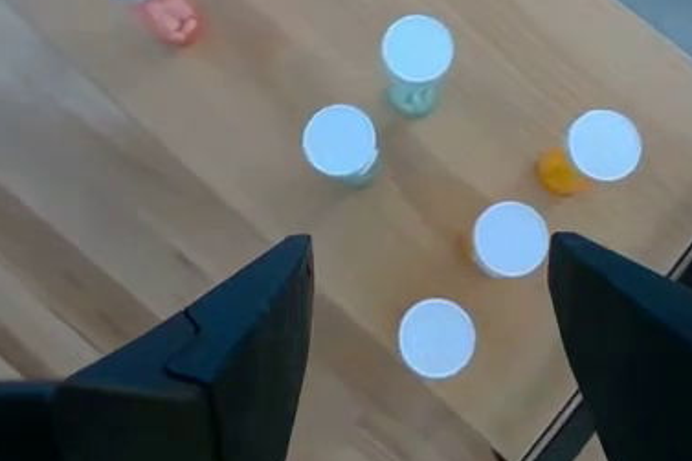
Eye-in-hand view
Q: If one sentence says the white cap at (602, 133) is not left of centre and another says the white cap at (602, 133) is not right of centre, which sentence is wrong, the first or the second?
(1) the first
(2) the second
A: 2
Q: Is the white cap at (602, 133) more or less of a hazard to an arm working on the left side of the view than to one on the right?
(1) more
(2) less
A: 2
